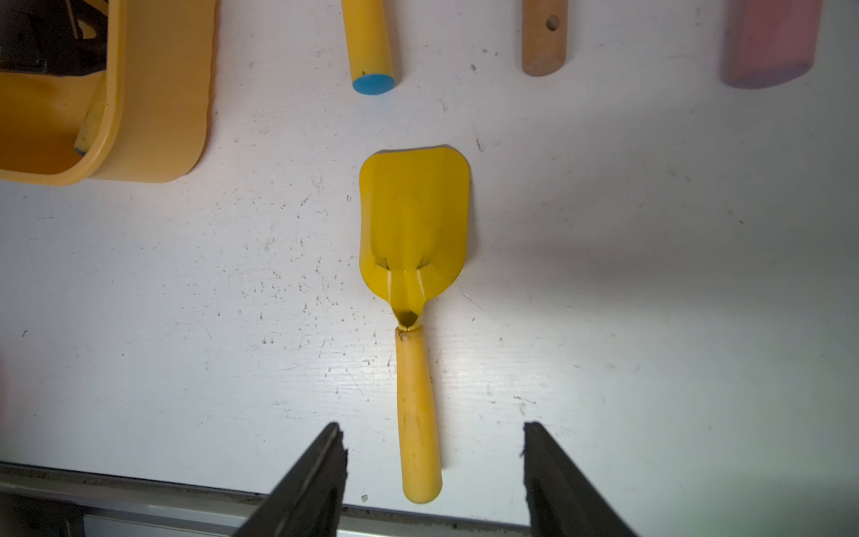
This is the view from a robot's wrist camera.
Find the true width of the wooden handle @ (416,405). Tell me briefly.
It's about 2.2 cm across.
